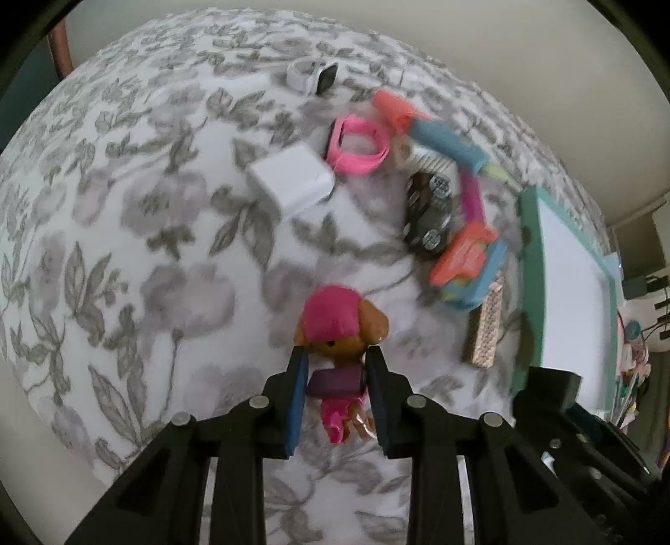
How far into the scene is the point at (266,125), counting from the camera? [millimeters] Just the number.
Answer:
179
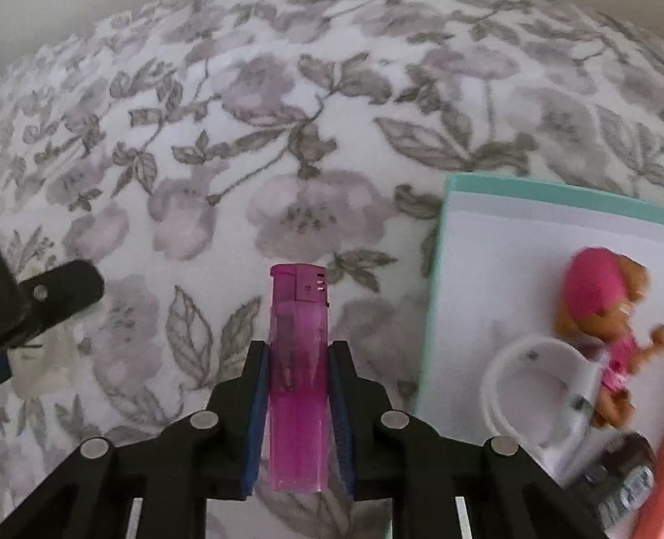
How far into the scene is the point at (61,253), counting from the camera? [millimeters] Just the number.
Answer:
215
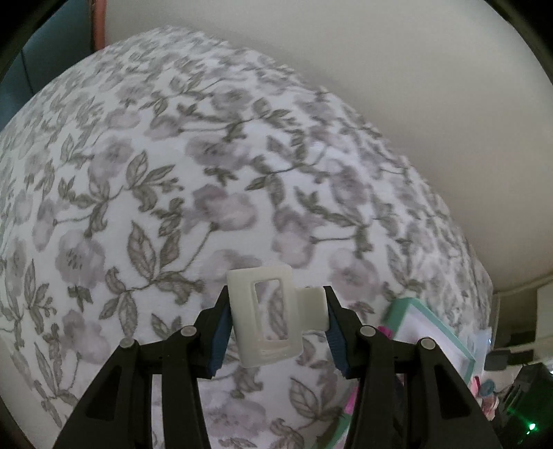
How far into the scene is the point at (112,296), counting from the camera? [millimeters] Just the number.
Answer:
145
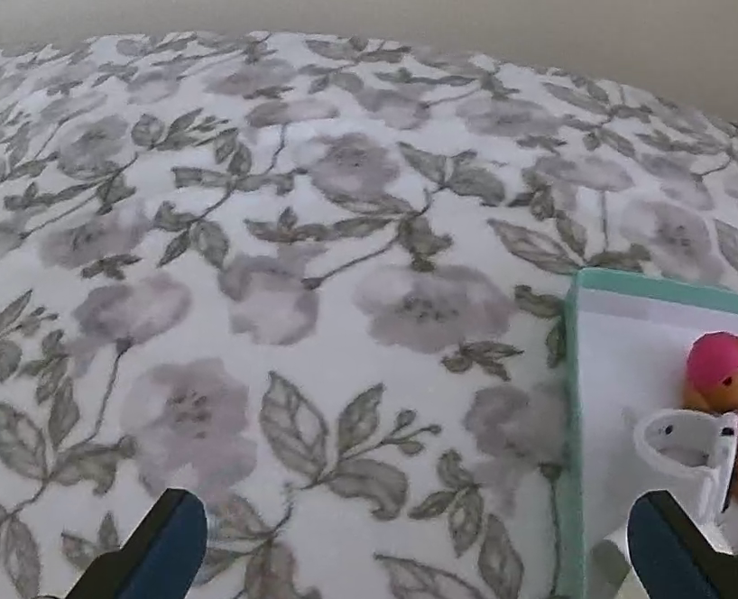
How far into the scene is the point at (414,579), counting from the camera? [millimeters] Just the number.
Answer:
194
